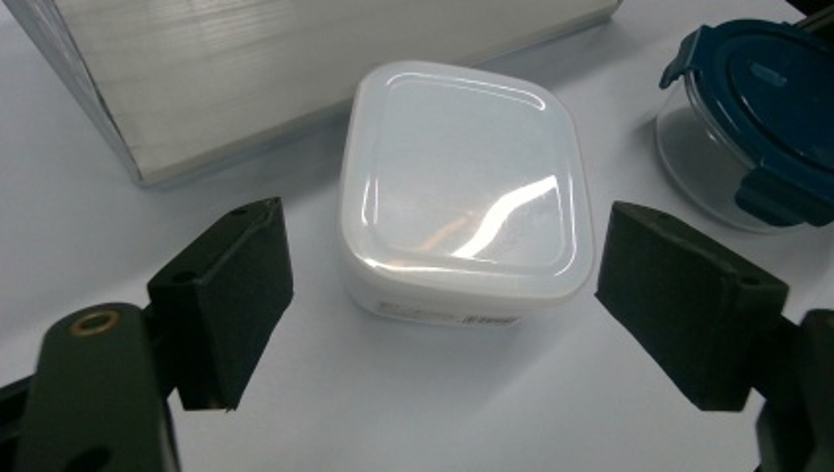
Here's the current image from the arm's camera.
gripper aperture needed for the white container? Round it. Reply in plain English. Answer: The white container: about 11 centimetres.
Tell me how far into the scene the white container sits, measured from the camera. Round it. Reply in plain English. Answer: Roughly 19 centimetres.
